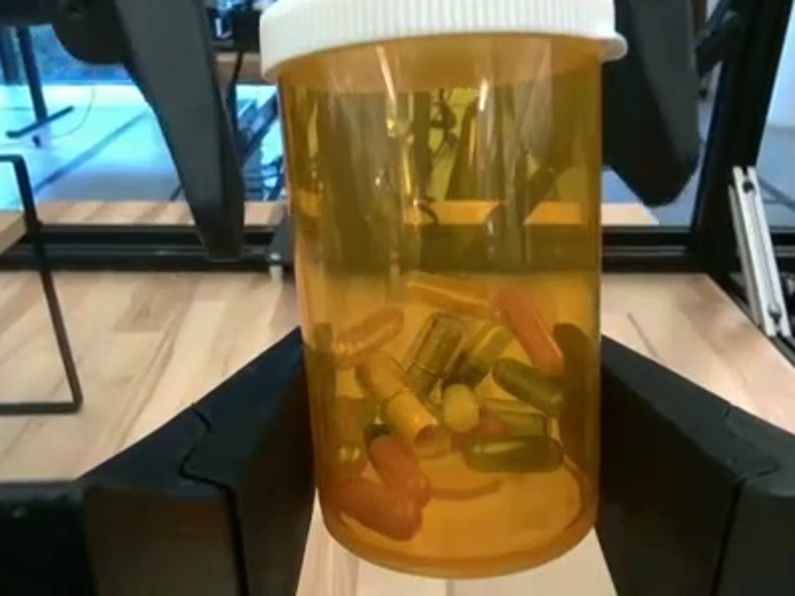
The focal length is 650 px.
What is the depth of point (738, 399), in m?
0.451
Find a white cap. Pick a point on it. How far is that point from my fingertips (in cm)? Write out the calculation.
Where the fingertips would meet: at (438, 357), depth ≈ 11.0 cm
White cap: at (436, 11), depth ≈ 7.1 cm
Ahead = object depth - fingertip depth = 7.1 - 11.0 = -3.9 cm
Right of the fingertips ≈ -0.4 cm
Down from the fingertips ≈ -4.5 cm
Total distance = √(ahead² + right² + down²) = √((-3.9)² + (-0.4)² + (-4.5)²) = 6.0 cm
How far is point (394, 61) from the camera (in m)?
0.073
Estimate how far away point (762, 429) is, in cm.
6.8
